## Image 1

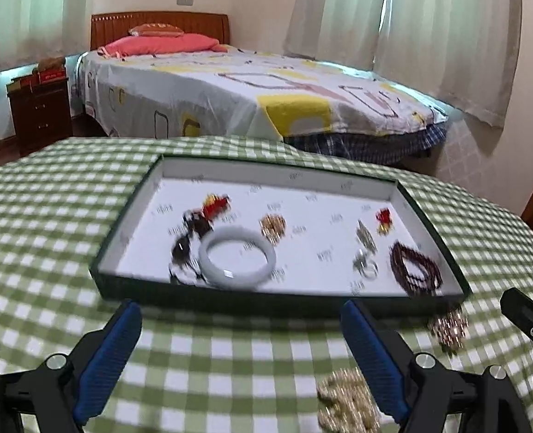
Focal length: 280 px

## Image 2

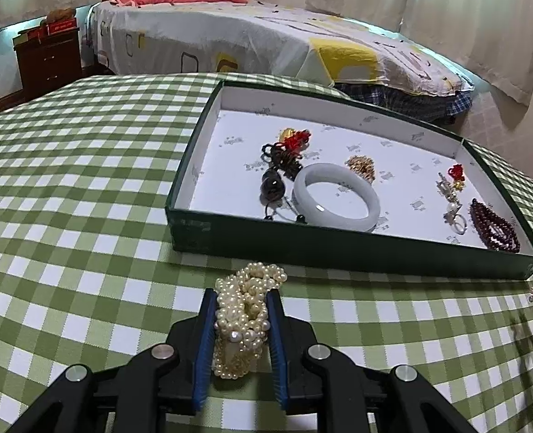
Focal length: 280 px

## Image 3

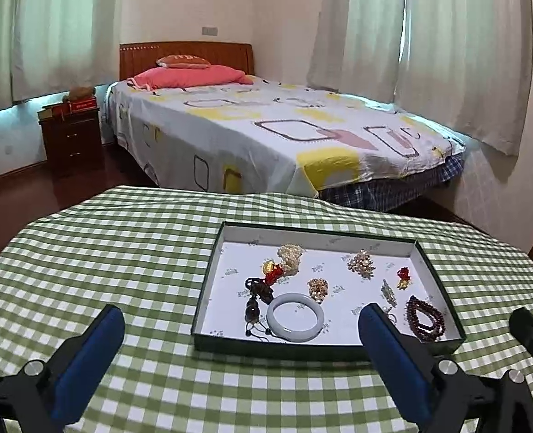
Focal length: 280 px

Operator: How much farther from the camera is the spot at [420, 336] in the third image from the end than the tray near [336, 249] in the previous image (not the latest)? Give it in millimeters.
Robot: 54
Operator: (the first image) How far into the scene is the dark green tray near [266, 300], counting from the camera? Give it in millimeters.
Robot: 192
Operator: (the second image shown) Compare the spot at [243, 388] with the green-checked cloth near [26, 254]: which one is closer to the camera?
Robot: spot at [243, 388]
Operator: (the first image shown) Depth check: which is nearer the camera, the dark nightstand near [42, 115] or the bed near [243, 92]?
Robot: bed
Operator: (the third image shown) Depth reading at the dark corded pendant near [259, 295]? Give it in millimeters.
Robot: 349
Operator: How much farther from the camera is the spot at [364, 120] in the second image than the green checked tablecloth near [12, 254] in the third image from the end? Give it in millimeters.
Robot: 107
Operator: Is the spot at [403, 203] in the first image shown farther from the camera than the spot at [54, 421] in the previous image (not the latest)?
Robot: Yes
